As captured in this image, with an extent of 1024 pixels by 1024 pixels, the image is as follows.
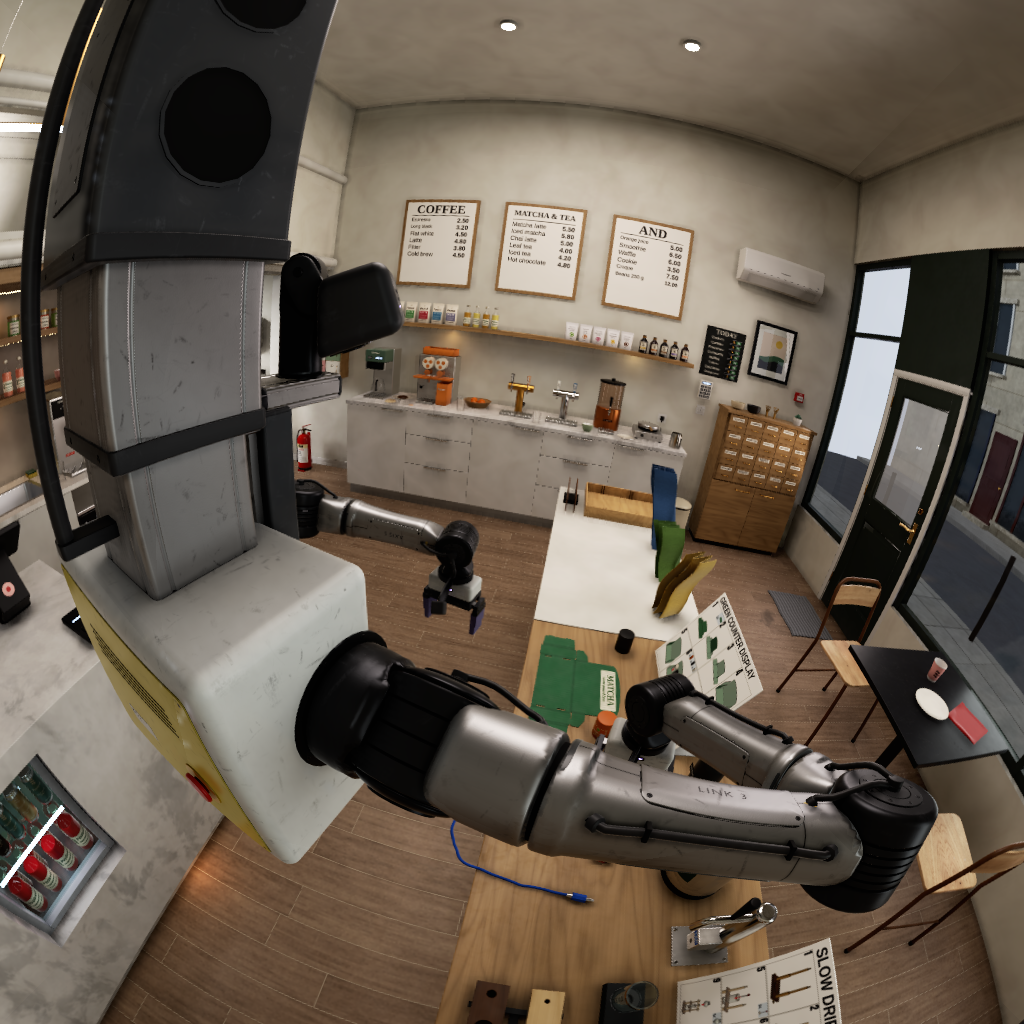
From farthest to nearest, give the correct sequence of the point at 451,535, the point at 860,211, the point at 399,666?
the point at 860,211, the point at 451,535, the point at 399,666

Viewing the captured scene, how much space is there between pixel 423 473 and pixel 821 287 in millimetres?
3948

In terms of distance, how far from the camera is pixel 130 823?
729mm

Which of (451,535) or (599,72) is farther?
(599,72)

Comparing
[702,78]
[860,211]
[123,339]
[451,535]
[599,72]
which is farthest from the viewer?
[860,211]

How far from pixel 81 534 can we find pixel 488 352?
402.6 cm

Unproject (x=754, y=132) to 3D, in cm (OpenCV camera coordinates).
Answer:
(210.5, -329.5, 255.6)

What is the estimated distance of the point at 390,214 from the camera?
11.634 ft

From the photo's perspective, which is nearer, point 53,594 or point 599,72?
point 53,594

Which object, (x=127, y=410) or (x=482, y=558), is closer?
(x=127, y=410)

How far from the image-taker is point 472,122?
10.088ft

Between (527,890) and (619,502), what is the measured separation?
2098mm

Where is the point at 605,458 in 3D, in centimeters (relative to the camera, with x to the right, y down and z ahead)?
(75.0, -42.9, 357.2)

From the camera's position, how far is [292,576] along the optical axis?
31.1 cm

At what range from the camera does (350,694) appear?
0.298m

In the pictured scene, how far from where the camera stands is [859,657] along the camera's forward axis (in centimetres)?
147.0

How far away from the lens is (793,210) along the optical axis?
2.913 m

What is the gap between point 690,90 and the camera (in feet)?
7.281

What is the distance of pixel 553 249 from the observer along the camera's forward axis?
348.1cm

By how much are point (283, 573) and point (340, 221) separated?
15.288 ft

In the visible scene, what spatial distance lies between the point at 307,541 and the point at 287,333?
3.189 metres

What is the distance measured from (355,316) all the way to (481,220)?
3.968 meters

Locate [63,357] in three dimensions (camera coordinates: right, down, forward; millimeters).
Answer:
(-322, -111, 198)
